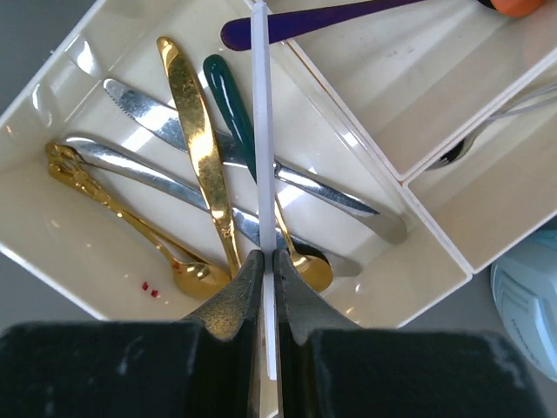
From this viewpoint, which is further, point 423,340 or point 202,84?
point 202,84

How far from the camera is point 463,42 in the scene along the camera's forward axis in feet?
0.689

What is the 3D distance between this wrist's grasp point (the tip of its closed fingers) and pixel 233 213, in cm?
9.9

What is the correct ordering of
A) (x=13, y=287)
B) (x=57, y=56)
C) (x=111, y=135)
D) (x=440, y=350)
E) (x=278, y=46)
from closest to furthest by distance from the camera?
(x=440, y=350) < (x=57, y=56) < (x=278, y=46) < (x=111, y=135) < (x=13, y=287)

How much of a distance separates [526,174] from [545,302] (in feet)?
0.262

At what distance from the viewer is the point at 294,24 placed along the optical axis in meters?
0.142

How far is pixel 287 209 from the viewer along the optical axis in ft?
0.807

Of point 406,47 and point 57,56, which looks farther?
point 406,47

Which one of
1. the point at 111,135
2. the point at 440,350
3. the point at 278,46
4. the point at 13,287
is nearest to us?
the point at 440,350

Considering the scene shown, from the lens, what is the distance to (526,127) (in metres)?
0.235

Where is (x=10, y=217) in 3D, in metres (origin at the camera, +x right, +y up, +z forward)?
(-0.144, -0.003, 0.181)

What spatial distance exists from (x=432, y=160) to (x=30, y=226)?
21.7 centimetres

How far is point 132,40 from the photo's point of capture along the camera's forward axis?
7.60 inches

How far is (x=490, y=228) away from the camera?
0.205 metres

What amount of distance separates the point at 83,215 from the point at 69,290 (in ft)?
0.211

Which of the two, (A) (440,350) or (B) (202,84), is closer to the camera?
(A) (440,350)

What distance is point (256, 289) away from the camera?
0.100 m

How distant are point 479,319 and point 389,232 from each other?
130mm

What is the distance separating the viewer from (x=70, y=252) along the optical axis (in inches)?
7.77

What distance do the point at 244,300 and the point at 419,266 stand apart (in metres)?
0.168

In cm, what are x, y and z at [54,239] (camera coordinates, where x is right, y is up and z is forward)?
(-12.9, -1.6, 19.5)

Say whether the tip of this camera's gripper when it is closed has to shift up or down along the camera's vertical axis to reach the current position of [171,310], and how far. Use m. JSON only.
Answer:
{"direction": "down", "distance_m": 0.047}

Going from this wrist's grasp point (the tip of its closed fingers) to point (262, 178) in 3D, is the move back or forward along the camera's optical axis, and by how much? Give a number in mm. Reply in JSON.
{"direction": "back", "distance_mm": 26}

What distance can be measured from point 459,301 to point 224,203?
0.712 feet

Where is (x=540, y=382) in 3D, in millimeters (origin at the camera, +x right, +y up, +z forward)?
(252, -165, 325)

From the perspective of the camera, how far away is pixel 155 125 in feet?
0.713

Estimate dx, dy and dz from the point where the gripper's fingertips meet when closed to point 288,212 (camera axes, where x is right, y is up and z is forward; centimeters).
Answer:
(1.1, 2.0, 9.8)
